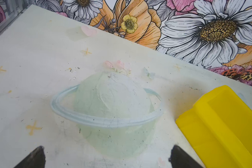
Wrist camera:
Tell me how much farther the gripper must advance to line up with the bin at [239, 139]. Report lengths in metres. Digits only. 0.180
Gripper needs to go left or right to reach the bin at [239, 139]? right
